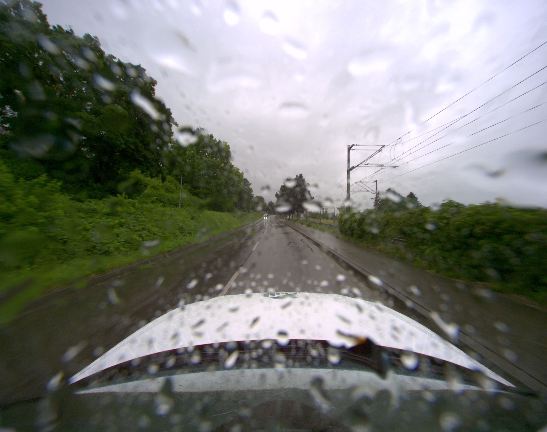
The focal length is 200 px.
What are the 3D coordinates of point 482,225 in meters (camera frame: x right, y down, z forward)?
(3.86, 0.20, 3.85)

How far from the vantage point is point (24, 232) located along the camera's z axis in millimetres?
4741

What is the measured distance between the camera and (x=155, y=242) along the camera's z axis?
8933 mm

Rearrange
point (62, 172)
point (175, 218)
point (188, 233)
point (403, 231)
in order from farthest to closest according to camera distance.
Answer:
1. point (62, 172)
2. point (188, 233)
3. point (175, 218)
4. point (403, 231)

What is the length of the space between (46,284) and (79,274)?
635 millimetres

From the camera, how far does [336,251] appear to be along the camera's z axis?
796 centimetres

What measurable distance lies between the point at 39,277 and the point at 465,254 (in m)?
8.70

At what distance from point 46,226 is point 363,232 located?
36.7 feet

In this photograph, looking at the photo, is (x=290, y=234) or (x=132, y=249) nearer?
(x=132, y=249)

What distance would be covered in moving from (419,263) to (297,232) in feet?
42.7

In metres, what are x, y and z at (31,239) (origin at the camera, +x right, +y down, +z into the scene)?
(-6.02, 0.60, 5.01)

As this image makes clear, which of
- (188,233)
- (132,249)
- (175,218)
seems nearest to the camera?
(132,249)

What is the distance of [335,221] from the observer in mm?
15585

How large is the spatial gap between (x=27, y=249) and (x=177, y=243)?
4506 millimetres

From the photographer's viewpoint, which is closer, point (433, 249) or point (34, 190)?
point (433, 249)

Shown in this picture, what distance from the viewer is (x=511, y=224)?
3473 millimetres

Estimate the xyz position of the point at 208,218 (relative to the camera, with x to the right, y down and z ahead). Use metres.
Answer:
(-6.19, 0.35, 18.30)

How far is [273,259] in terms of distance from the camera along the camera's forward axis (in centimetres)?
718

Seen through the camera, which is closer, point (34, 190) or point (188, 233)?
point (34, 190)

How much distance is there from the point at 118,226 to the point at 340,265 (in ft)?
26.9

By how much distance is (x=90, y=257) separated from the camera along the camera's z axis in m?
5.89

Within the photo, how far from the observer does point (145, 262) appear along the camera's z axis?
661 centimetres

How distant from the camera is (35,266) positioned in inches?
187
